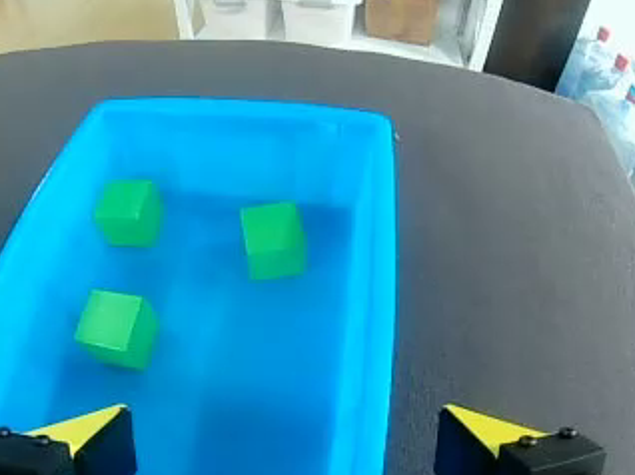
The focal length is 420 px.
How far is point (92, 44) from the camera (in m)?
0.40
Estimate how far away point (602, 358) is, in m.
0.21
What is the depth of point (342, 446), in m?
0.17
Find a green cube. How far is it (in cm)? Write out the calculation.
Position in the image: (272, 228)
Edge pixels: (269, 204), (280, 277)
Size in the image = √((280 − 269)² + (277 − 204)²) = 74 px
Physical size ≈ 3.9 cm
Distance from the camera = focal length × physical size / size in the image = 420 × 3.9 / 74 = 22.1 cm
